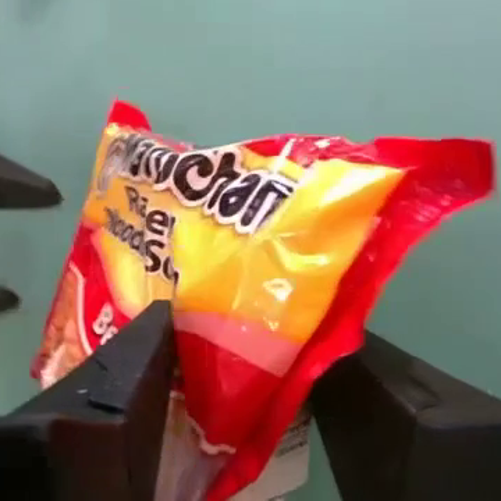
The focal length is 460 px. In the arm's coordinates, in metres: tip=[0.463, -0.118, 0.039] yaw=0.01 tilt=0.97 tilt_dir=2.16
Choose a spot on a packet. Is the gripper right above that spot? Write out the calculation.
Packet: pixel (260, 230)
Where the gripper would land: (251, 330)
Gap right in the image ≈ 0.020 m
Gap up in the image ≈ 0.010 m
Image right, in the arm's axes = (cos(yaw), sin(yaw)) = (cos(0.01), sin(0.01)) = (1.000, 0.010)
Image up, in the arm's axes = (-sin(yaw), cos(yaw)) = (-0.010, 1.000)
Move = gap right * image right + gap up * image up = 0.020 * (1.000, 0.010) + 0.010 * (-0.010, 1.000) = (0.020, 0.010) m
Target = tip + move = (0.463, -0.118) + (0.020, 0.010) = (0.483, -0.108) m
Length of the move = sqrt(0.020^2 + 0.010^2) = 0.022 m
Lined up (within 0.02 m)? 0.022 >= 0.02, so no
